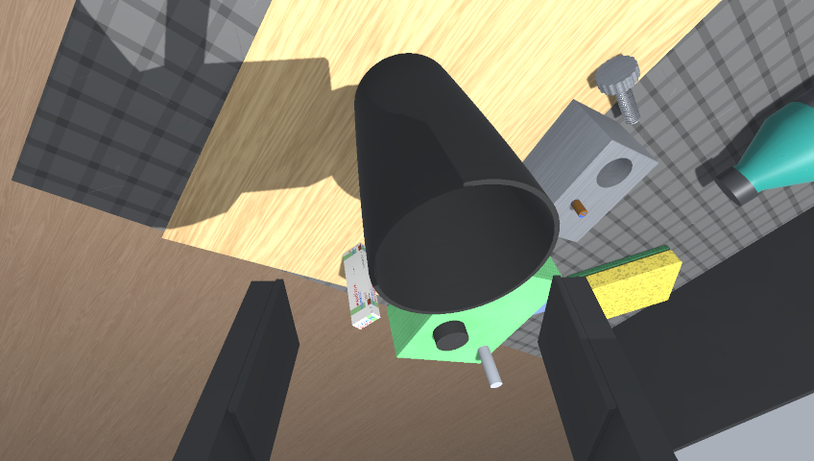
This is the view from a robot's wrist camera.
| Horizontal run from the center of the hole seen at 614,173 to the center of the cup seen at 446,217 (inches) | 5.1 inches |
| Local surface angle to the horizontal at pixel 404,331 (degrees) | 90° |
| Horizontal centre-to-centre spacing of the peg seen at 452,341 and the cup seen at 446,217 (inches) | 7.2 inches |
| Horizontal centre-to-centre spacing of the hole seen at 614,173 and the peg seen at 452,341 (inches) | 6.9 inches |
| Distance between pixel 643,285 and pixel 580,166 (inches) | 9.0 inches |
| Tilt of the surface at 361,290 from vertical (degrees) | 0° |
